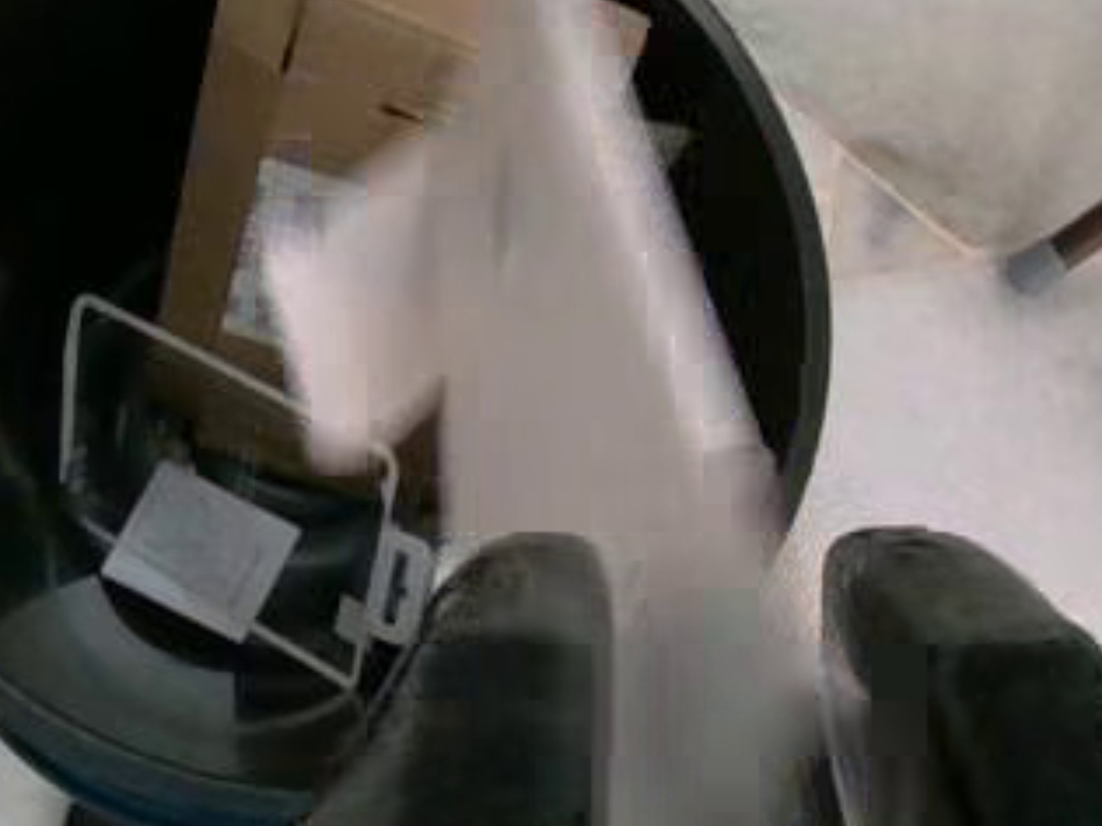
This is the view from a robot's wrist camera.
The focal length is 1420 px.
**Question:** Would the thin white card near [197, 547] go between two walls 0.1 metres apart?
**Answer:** yes

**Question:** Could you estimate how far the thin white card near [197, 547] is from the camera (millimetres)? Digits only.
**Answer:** 622

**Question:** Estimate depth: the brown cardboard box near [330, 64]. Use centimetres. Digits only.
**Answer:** 45.3

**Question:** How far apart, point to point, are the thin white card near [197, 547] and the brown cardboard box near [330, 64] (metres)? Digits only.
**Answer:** 0.251

